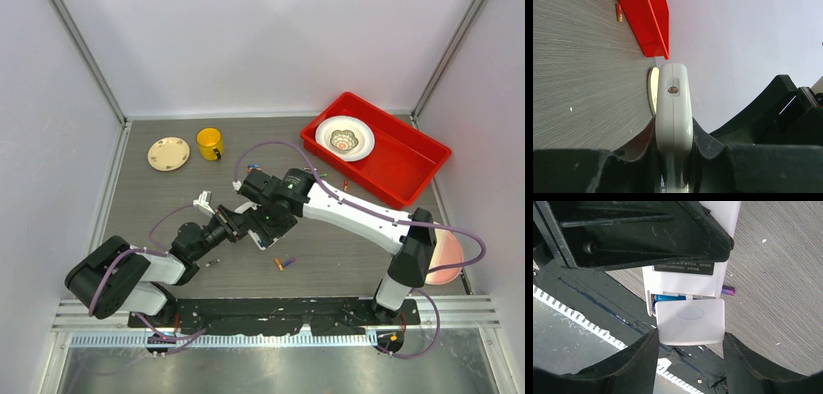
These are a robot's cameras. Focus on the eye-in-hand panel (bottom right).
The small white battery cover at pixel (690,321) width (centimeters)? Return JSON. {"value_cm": 4.9}
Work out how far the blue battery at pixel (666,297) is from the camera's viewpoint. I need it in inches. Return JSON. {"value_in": 5.5}
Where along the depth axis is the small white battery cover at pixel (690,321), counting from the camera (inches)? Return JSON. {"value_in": 5.6}
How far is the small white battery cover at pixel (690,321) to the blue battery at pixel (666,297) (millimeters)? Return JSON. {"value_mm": 24}
